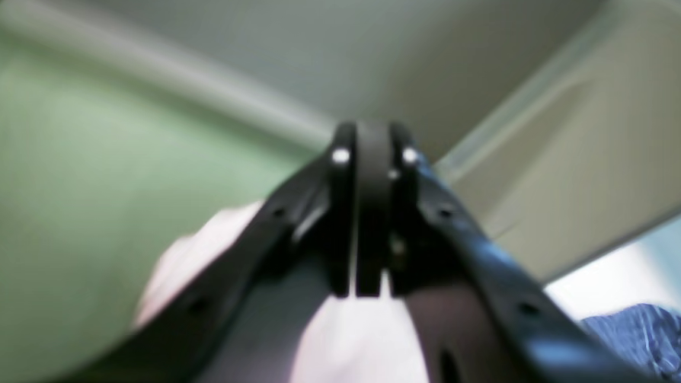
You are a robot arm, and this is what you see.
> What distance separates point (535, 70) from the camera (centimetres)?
63.1cm
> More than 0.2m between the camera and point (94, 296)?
yes
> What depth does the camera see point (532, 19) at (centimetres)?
56.7cm
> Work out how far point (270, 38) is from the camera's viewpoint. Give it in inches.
22.0in
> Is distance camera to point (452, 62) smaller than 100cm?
yes
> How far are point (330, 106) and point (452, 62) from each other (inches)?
7.8in
